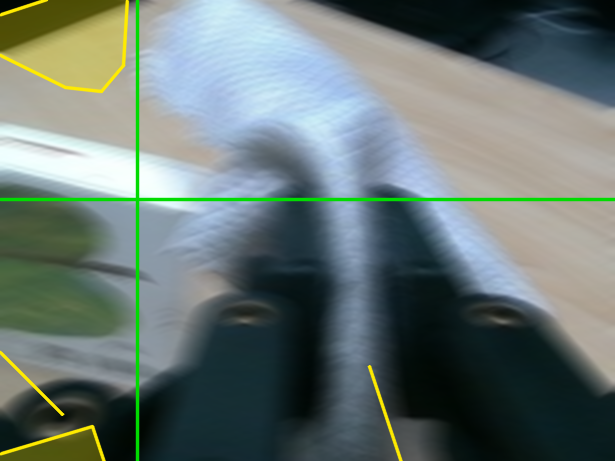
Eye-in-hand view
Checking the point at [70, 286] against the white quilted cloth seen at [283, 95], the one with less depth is the white quilted cloth seen at [283, 95].
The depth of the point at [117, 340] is 8 in.
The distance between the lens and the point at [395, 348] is 3 in.
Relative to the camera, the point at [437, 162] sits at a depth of 15 in.
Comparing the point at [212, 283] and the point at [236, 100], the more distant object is the point at [212, 283].
